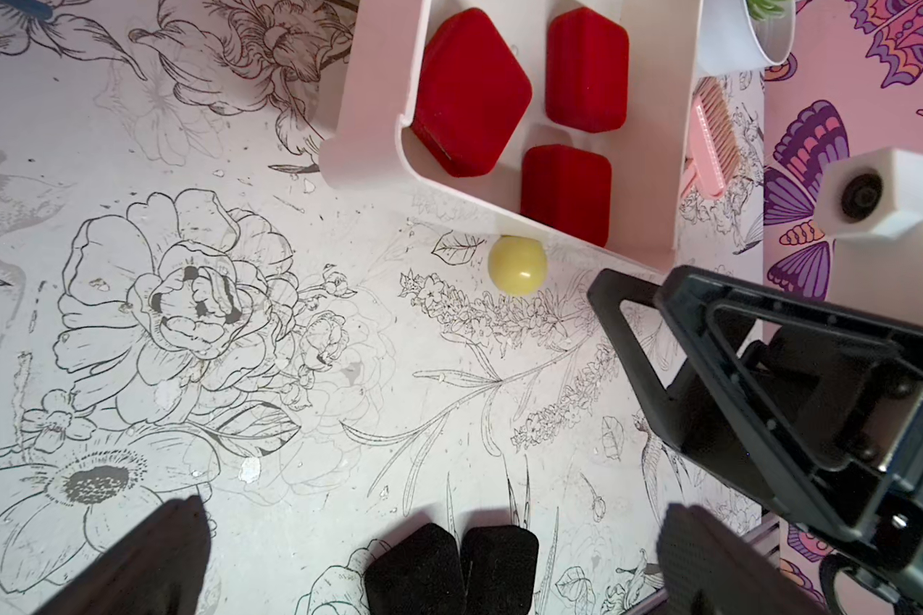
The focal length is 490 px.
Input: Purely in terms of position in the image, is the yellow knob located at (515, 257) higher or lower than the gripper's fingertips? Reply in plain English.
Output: In the image, the yellow knob located at (515, 257) appears higher than the gripper's fingertips.
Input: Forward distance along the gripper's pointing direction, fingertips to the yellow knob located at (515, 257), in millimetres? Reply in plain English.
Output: The fingertips would draw level with the yellow knob located at (515, 257) after a forward move of 142 millimetres.
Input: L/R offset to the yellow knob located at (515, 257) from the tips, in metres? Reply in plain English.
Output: Relative to the jaws, the side-to-side position of the yellow knob located at (515, 257) is 0.037 metres right.
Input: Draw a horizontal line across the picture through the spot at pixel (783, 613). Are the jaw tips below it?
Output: No.
